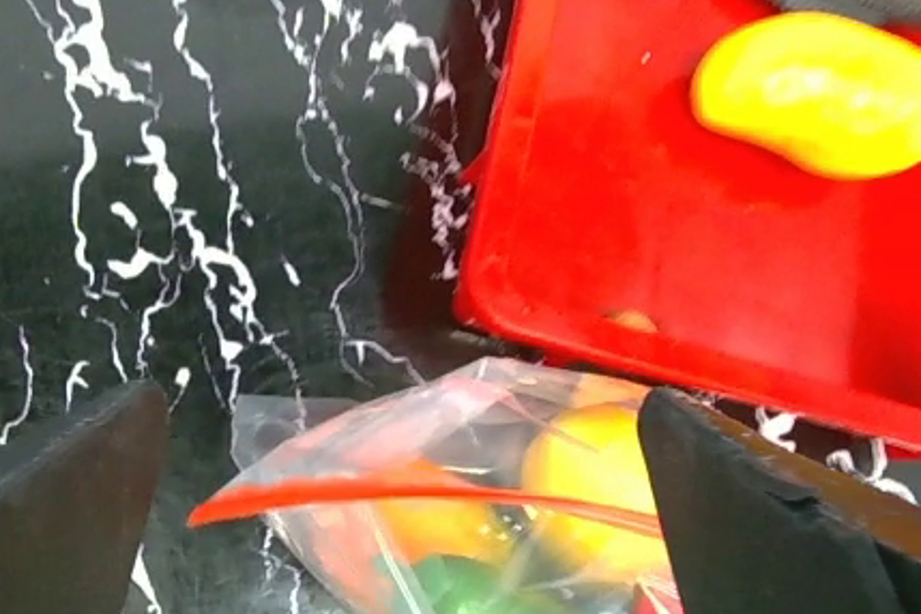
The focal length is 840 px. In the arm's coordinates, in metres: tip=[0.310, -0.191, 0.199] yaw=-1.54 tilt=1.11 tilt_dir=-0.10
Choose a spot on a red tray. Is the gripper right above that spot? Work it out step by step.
Red tray: pixel (913, 308)
Going straight down, the gripper lands at: (280, 457)
Gap right in the picture: about 0.307 m
Gap up in the picture: about 0.081 m
Picture right, in the arm's axes = (cos(yaw), sin(yaw)) = (cos(-1.54), sin(-1.54)) = (0.031, -1.000)
Picture up, in the arm's axes = (-sin(yaw), cos(yaw)) = (1.000, 0.031)
Move = gap right * picture right + gap up * picture up = 0.307 * (0.031, -1.000) + 0.081 * (1.000, 0.031) = (0.091, -0.304) m
New position = tip + move = (0.310, -0.191) + (0.091, -0.304) = (0.401, -0.495) m
Length of the move = sqrt(0.091^2 + (-0.304)^2) = 0.317 m
Lined up (within 0.02 m)? 0.317 >= 0.02, so no
